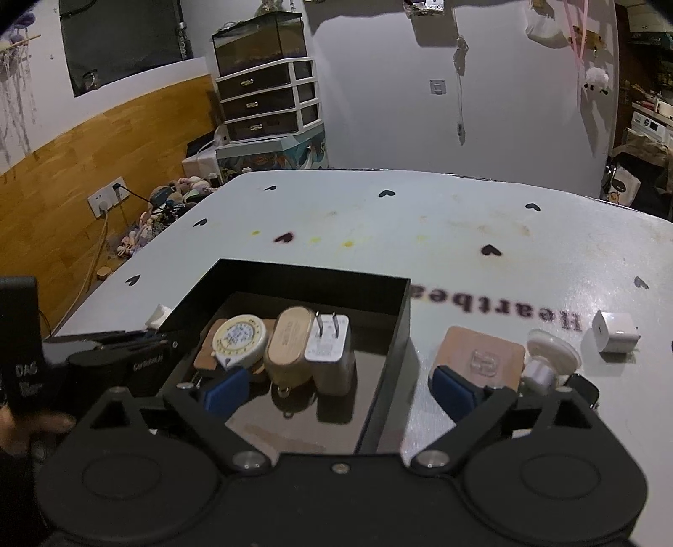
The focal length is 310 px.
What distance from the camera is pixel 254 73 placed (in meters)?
0.84

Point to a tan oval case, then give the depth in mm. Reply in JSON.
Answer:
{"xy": [290, 342], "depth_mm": 239}

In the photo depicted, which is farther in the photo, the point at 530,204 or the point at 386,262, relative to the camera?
the point at 530,204

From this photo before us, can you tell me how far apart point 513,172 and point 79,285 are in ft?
5.13

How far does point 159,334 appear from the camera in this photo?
224 mm

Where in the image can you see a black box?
(396,320)

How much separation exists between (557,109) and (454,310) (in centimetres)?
95.7

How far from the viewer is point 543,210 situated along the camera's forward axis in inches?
16.33

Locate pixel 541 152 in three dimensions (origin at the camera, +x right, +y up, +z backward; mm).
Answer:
(682, 479, -842)

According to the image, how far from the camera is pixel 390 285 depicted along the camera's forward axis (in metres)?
0.24

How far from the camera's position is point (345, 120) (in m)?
1.07

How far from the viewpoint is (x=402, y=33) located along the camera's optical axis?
767 millimetres

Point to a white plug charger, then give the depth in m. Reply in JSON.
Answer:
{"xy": [330, 349], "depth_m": 0.215}

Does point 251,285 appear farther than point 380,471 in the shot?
Yes

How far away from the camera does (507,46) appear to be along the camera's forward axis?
65.7 cm

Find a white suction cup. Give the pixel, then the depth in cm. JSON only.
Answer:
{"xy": [551, 351], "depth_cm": 19.2}

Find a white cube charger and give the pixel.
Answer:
(615, 331)

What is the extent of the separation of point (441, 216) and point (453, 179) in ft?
0.47

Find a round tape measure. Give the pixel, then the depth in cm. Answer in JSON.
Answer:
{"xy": [239, 342], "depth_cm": 24.7}

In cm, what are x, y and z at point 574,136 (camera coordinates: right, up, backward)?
(77.9, 52.6, -74.5)

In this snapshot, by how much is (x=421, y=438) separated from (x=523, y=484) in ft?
0.58

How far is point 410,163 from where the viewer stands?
1.09 metres

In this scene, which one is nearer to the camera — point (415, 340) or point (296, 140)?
point (415, 340)
